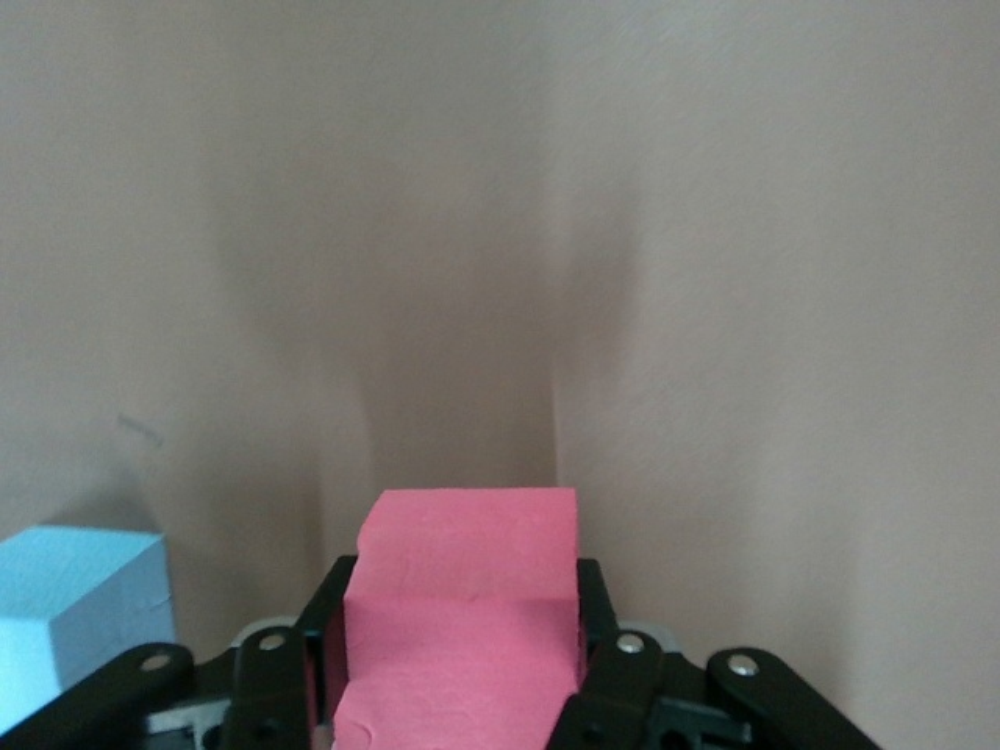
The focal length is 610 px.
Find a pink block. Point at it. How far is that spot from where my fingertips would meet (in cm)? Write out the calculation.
Where the fingertips would meet: at (466, 610), depth ~ 16.4 cm
Pink block: at (460, 602), depth ~ 13.3 cm
Forward = object depth - fingertip depth = 13.3 - 16.4 = -3.1 cm
Right of the fingertips ~ 0.1 cm
Down from the fingertips ~ -1.4 cm
Total distance = sqrt(forward**2 + right**2 + down**2) = sqrt((-3.1)**2 + 0.1**2 + (-1.4)**2) = 3.4 cm
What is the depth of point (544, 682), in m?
0.135
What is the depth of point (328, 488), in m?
0.238
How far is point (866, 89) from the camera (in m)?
0.189
